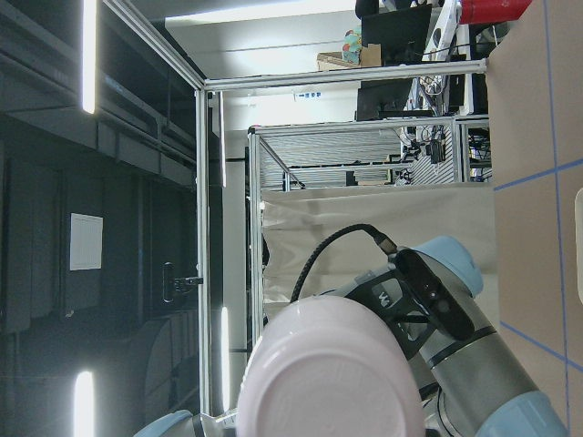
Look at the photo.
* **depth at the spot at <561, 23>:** 844 mm.
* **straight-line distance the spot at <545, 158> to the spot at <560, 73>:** 185 mm.
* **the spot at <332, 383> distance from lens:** 211 mm.
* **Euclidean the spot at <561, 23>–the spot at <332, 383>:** 948 mm.
